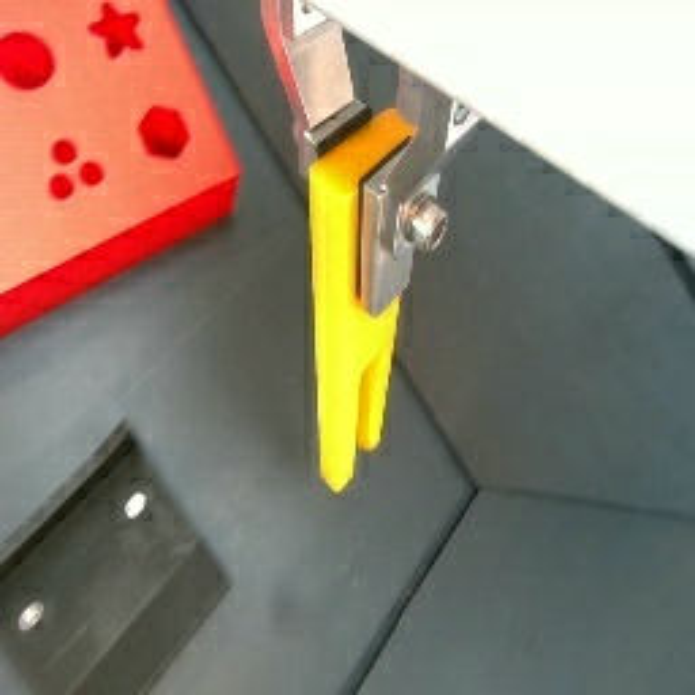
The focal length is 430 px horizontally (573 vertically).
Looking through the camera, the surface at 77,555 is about 28.5 centimetres away.
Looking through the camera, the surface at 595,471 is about 36.3 centimetres away.
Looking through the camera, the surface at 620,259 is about 32.5 centimetres away.
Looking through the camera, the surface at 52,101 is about 29.4 centimetres away.
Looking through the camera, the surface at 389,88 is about 35.4 centimetres away.
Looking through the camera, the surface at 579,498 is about 37.3 centimetres away.
